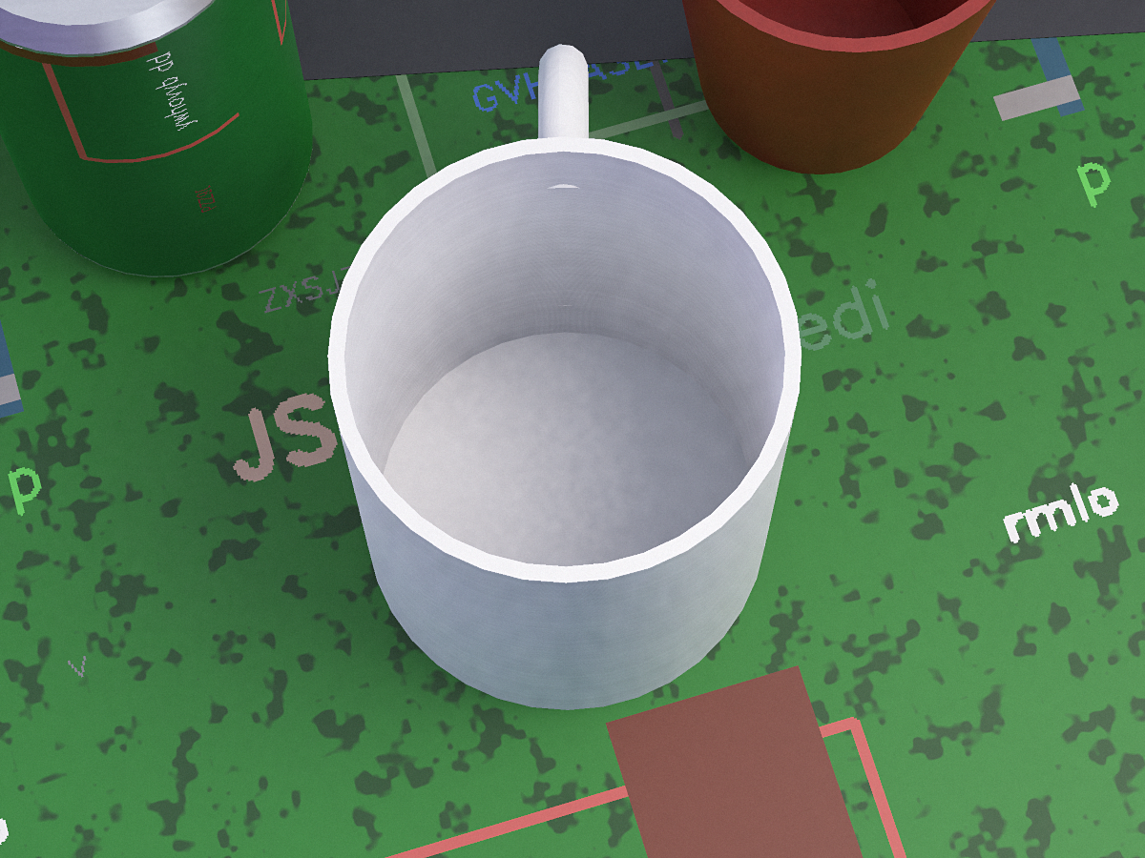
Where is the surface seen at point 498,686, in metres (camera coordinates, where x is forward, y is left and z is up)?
(0.614, 0.015, -0.054)

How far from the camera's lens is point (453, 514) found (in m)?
0.63

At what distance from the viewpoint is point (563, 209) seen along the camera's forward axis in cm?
58.0

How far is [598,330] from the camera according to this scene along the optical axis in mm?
644

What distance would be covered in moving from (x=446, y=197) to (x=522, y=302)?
2.87 inches

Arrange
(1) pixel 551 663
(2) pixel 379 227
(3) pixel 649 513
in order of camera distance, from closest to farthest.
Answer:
(2) pixel 379 227 < (1) pixel 551 663 < (3) pixel 649 513

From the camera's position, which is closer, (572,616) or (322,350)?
(572,616)

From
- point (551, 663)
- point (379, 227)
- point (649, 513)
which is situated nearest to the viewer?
point (379, 227)

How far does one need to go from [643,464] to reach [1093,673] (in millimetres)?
106

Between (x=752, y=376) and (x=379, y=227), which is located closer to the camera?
(x=379, y=227)

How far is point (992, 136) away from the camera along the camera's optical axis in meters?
0.67

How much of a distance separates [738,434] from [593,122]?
0.273ft

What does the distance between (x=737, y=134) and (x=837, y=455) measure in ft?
0.25

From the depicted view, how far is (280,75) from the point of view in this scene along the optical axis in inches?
23.79

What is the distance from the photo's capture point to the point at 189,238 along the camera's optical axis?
63.2 cm

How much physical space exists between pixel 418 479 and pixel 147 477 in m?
0.06

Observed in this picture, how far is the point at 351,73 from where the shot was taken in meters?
0.67

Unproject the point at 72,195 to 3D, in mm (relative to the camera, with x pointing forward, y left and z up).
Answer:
(613, 104, 49)

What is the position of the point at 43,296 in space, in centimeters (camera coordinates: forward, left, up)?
(65.4, 11.8, 2.9)

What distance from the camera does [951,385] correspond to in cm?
64.7

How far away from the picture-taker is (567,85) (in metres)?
0.57

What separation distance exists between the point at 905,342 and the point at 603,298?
0.07 metres

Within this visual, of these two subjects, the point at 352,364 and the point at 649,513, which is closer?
the point at 352,364
